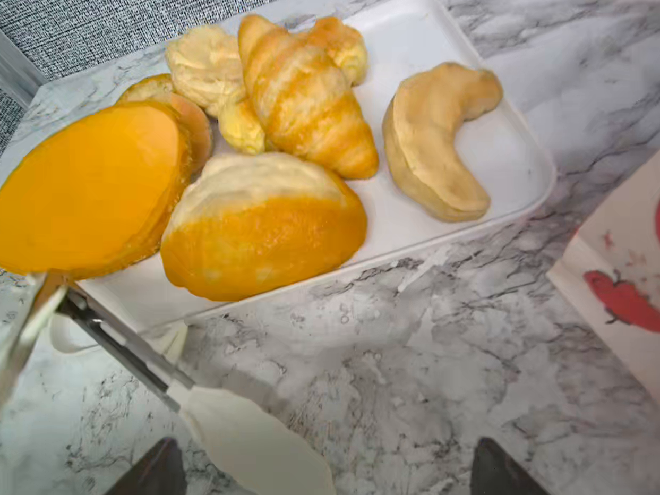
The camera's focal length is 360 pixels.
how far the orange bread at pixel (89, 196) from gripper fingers 243mm
